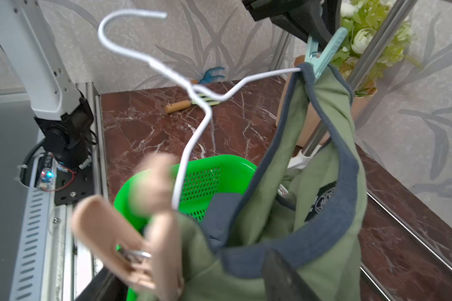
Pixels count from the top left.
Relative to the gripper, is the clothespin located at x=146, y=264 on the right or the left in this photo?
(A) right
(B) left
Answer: B
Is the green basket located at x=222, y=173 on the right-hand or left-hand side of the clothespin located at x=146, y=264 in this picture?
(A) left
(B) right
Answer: B
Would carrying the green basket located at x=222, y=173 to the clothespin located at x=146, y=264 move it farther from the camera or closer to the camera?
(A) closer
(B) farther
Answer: A
